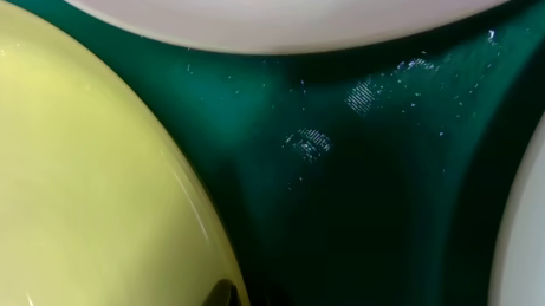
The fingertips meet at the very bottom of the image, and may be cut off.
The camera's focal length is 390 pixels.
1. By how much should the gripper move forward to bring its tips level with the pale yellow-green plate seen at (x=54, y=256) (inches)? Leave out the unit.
0.7
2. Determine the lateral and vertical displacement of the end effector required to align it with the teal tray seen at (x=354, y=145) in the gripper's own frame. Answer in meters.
right by 0.025; up by 0.038
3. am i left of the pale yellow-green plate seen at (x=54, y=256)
No.
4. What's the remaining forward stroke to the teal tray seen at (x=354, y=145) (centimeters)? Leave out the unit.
1.0
